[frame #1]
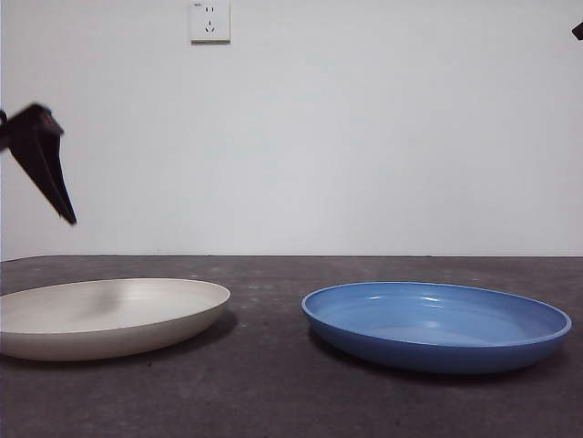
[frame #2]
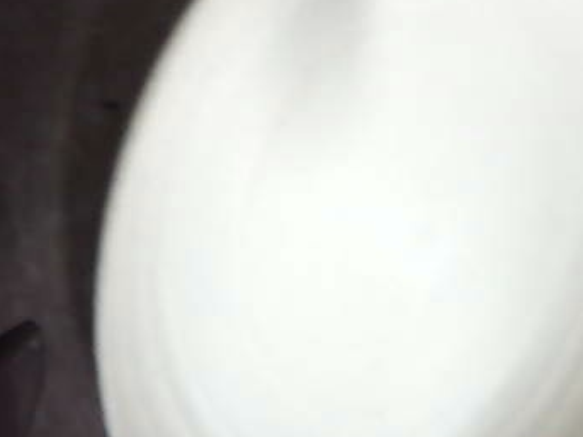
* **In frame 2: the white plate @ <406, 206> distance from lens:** 21.7 cm
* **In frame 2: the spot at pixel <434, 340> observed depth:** 23.4 cm
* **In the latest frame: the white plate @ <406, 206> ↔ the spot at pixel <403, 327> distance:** 3.6 cm
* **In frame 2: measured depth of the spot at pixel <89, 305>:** 17.6 cm
